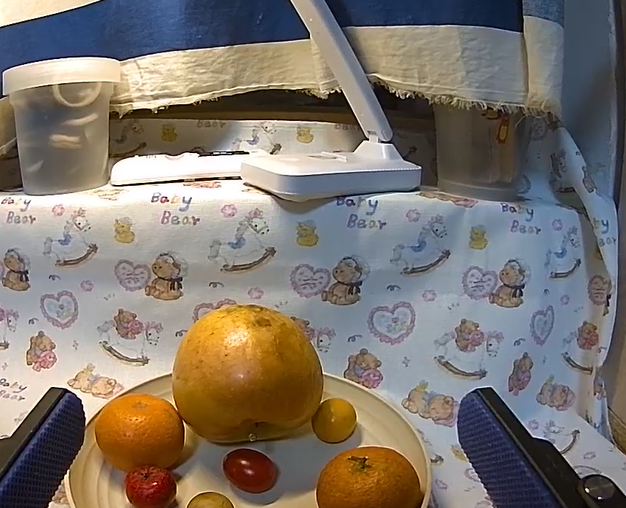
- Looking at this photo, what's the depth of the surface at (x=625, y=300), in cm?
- 30.0 centimetres
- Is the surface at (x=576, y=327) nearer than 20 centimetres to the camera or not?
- no
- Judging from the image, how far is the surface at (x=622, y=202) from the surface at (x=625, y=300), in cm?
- 8.0 centimetres
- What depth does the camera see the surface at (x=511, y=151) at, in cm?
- 32.0 centimetres
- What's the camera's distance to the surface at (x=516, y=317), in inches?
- 12.6 inches
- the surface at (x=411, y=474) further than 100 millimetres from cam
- yes
